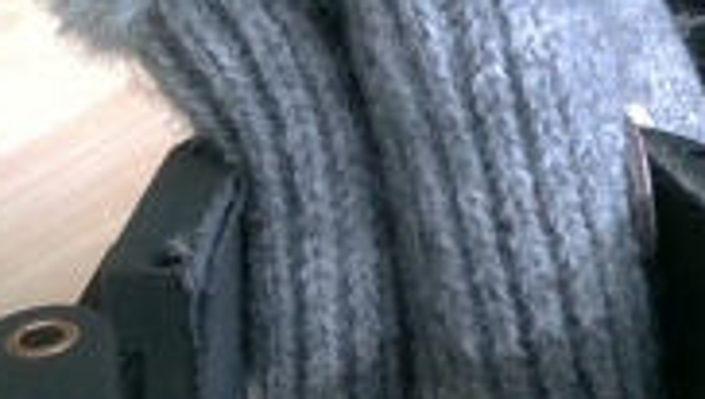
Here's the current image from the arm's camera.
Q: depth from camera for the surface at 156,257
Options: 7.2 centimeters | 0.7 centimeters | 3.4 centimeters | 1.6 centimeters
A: 7.2 centimeters
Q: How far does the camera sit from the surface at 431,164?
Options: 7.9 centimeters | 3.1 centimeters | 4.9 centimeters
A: 7.9 centimeters
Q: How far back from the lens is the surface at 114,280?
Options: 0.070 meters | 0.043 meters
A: 0.070 meters
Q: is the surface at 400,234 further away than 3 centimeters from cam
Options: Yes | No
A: Yes
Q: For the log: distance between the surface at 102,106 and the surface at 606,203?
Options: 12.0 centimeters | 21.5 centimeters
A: 21.5 centimeters
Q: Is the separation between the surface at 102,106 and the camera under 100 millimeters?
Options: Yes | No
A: No
